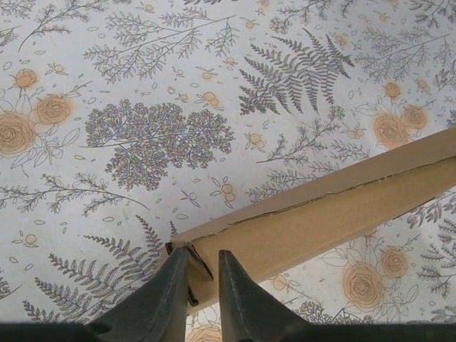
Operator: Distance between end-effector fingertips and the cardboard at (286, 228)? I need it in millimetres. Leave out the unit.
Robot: 48
